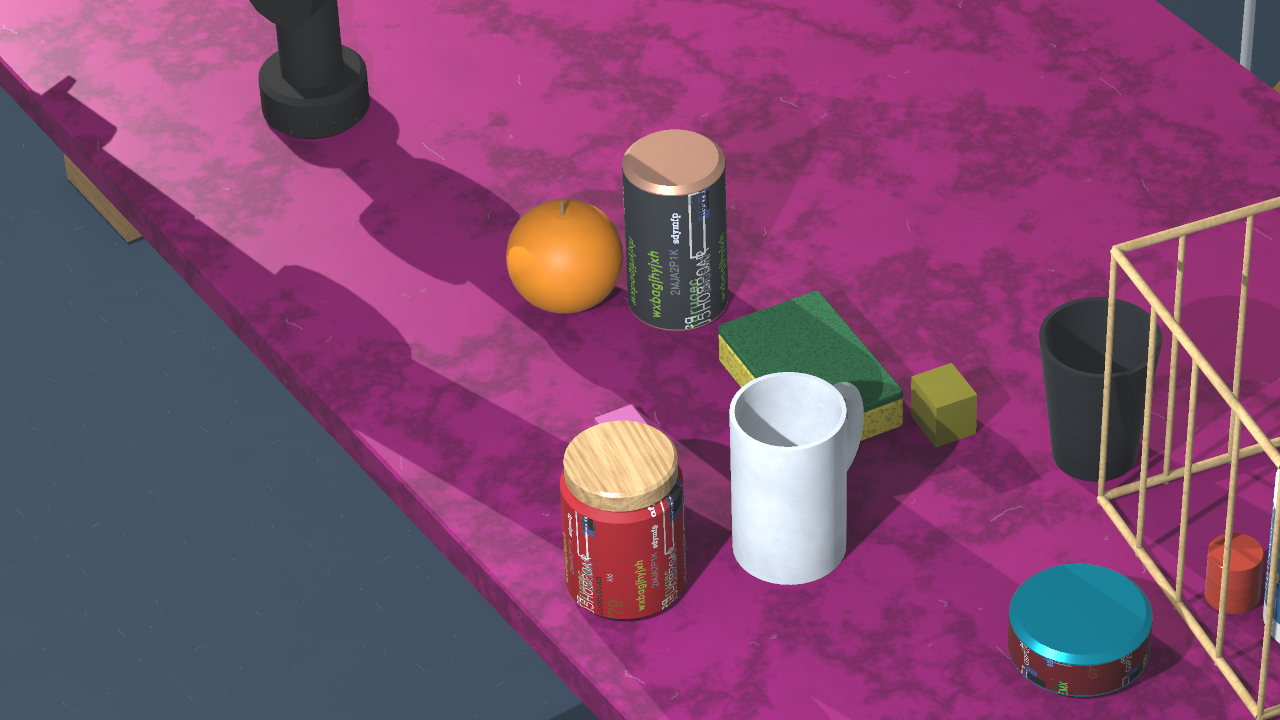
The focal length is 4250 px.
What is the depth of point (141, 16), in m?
3.052
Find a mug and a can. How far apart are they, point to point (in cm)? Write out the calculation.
Mug: at (791, 474), depth ≈ 253.3 cm
Can: at (675, 229), depth ≈ 271.2 cm
Offset across the image ≈ 16.6 cm
Depth offset = 271.2 - 253.3 = 17.9 cm
Total distance = √(offset across the image² + depth offset²) = √(16.6² + 17.9²) = 24.4 cm
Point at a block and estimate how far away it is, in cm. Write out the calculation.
Position in the image: (943, 405)
Opposite edges: (932, 369), (955, 440)
Apparent size = √((955 - 932)² + (440 - 369)²) = 75 px
Actual size ≈ 4.7 cm
Distance from the camera = focal length × actual size / apparent size = 4250 × 4.7 / 75 = 266.3 cm
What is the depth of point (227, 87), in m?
2.986
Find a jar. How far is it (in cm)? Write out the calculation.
Position in the image: (623, 520)
Opposite edges: (619, 421), (626, 618)
Apparent size = √((626 - 619)² + (618 - 421)²) = 197 px
Actual size ≈ 12.0 cm
Distance from the camera = focal length × actual size / apparent size = 4250 × 12.0 / 197 = 258.9 cm
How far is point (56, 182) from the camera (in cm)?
437.2
